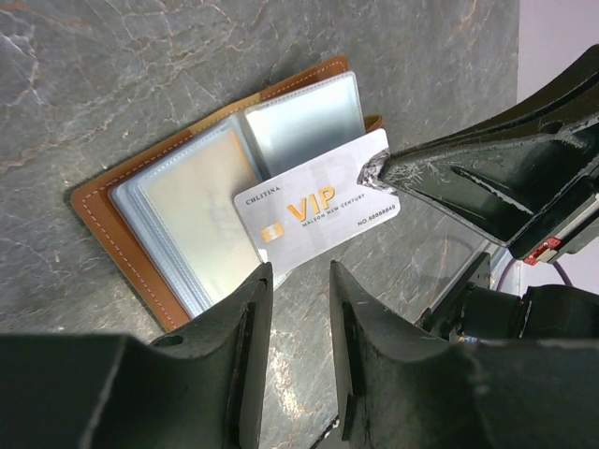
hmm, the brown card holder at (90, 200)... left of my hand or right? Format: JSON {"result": "left"}
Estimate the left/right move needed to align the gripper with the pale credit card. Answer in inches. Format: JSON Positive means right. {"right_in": 0.2}
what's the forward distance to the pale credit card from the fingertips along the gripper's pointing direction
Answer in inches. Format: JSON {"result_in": 2.1}
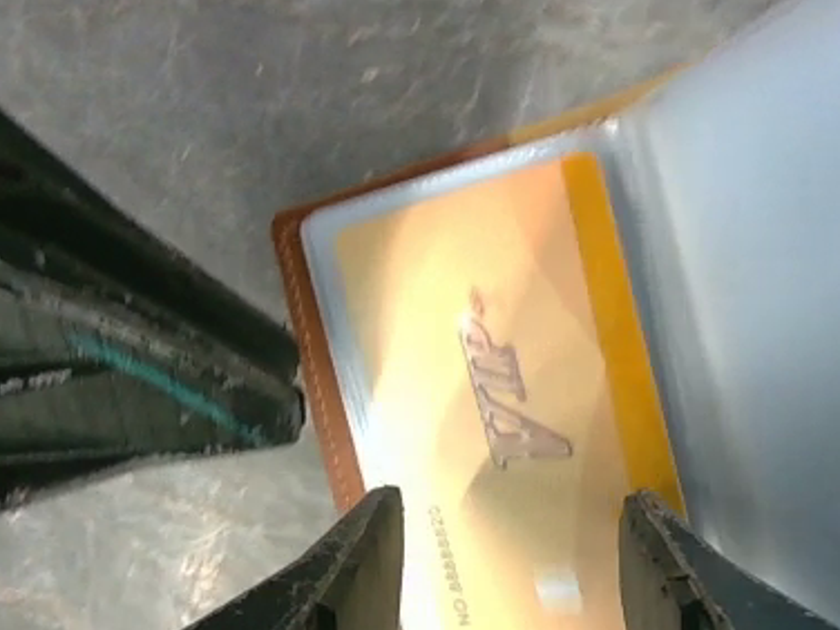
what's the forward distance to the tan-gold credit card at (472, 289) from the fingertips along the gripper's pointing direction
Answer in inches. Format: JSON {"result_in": 1.3}
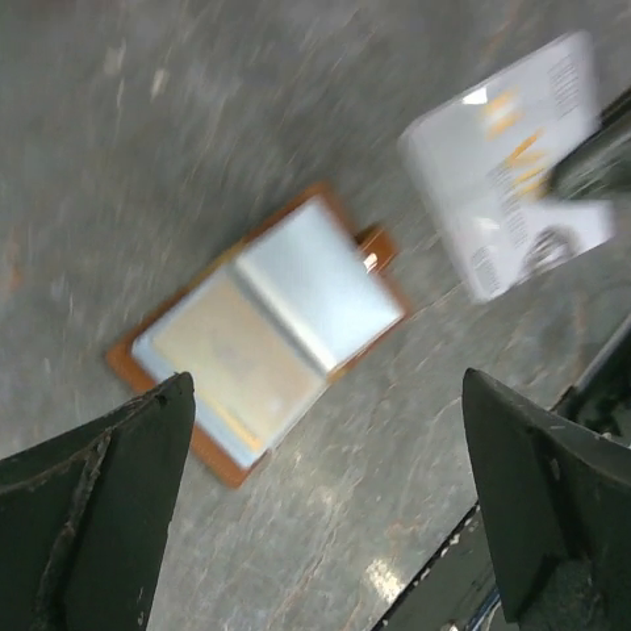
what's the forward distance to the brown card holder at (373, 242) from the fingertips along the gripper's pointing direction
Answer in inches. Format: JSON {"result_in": 5.9}
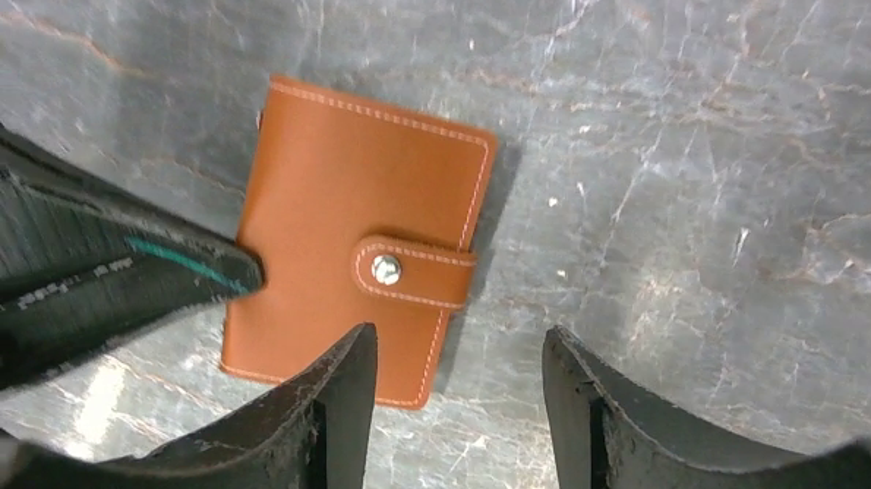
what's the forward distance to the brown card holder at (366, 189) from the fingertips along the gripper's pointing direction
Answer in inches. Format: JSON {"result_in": 2.2}
